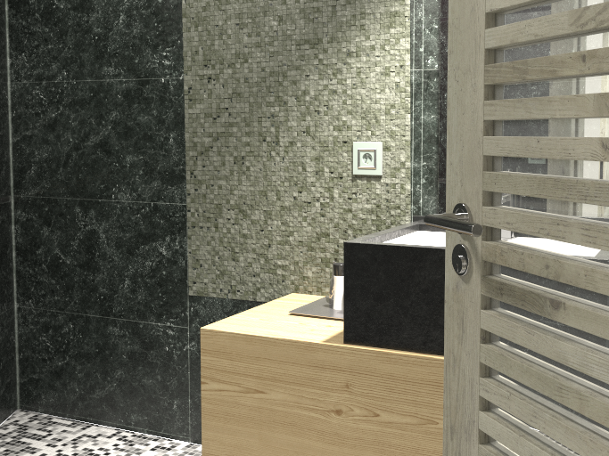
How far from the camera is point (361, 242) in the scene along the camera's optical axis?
2.41 m

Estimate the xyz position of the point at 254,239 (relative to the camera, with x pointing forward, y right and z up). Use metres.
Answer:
(3.31, -0.21, -0.05)

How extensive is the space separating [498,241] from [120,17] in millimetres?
2591

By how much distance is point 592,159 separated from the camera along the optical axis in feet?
3.73

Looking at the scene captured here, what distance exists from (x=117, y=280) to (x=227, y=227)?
0.67 metres

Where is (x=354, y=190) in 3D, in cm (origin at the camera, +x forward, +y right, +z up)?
(307, 20, 15)

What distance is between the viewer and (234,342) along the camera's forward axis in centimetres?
263

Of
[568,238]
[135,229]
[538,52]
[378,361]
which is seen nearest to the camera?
[568,238]

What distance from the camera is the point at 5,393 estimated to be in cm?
392

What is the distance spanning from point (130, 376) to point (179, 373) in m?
0.28

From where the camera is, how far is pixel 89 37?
11.9 feet

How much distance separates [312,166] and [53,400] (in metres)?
1.85

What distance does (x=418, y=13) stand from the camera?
9.41 feet

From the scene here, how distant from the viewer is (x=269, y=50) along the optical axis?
318 centimetres

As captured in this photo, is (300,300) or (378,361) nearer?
(378,361)

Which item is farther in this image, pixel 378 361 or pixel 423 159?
pixel 423 159

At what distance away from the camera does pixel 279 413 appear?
258cm

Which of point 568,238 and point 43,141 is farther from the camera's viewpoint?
point 43,141

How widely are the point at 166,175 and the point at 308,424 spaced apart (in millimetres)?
1436

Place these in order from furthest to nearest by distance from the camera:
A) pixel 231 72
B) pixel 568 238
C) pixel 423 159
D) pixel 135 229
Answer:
pixel 135 229
pixel 231 72
pixel 423 159
pixel 568 238

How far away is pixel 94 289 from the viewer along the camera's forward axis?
148 inches

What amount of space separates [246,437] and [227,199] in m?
1.09

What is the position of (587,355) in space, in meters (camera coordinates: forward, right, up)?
(1.17, 0.43, -0.20)
